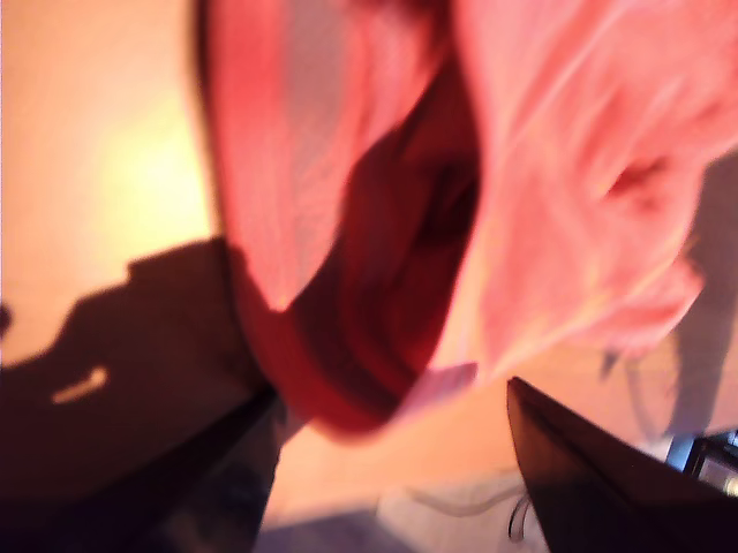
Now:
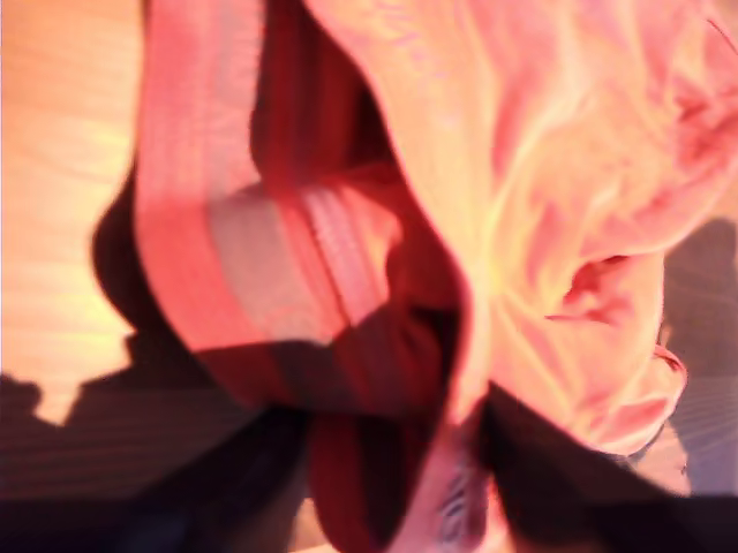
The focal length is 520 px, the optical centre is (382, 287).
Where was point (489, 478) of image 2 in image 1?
moved
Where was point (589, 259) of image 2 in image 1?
[641, 156]
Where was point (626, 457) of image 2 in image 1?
[625, 363]
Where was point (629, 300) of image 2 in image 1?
[664, 203]
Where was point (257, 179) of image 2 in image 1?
out of view
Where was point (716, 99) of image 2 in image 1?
out of view
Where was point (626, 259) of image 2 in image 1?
[668, 165]
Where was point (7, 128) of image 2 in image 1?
out of view
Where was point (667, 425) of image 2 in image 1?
[662, 342]
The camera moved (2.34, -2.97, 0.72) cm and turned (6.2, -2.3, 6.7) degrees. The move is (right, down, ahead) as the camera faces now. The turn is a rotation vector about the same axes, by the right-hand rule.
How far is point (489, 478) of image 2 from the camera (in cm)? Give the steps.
In image 1: it moved, so can't triangulate
Estimated depth ~ 11.2 cm
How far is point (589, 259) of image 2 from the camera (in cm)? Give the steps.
In image 1: (641, 156)
Lens distortion: small
Without the rotation = (641, 156) rotated by (-6.2, 2.3, -6.7) degrees = (647, 182)
Disparity in y = 182 - 259 = -77 px
Pixels from centre = 182 - 287 = -105 px
Depth = (focal length * move down - pixels from centre * move ahead) / disparity = (520 * (-2.97) - (-105) * 0.72) / (-77) = (-1544.4 - (-75.6)) / (-77) = -1468.8 / (-77) = 19.1 cm
